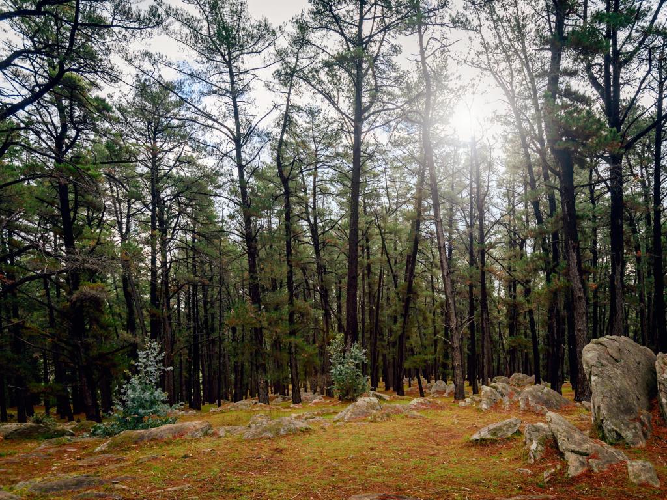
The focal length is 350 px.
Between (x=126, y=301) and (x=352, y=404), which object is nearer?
(x=352, y=404)

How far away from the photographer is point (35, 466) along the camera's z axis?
5.64 metres

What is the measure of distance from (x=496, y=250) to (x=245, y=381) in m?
25.1

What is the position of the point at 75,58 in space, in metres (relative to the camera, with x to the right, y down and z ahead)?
(-5.81, -4.33, 7.91)

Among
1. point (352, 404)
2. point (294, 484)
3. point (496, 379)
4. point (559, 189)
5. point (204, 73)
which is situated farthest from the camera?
point (496, 379)

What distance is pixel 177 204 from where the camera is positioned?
51.8ft

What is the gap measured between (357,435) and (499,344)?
34.5m

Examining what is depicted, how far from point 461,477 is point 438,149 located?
15.5 metres

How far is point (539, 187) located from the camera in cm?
1415

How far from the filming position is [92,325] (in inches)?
534

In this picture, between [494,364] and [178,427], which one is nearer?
[178,427]

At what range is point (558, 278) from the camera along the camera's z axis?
1296 cm

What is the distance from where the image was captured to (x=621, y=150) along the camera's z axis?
9102 mm

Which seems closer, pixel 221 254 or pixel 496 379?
pixel 221 254

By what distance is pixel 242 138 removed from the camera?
46.8ft

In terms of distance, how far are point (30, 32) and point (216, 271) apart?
1333cm

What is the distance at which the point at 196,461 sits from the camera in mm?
5199

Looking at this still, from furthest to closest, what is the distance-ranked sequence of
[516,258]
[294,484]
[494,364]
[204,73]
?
[494,364]
[516,258]
[204,73]
[294,484]

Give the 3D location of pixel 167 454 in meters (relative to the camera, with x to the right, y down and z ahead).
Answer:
(-2.67, 3.27, 5.62)

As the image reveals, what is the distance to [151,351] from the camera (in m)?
8.34

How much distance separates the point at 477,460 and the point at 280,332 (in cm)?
998

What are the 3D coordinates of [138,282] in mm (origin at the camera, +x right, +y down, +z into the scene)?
(-10518, 1738, 18922)

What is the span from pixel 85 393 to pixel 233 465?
36.4ft
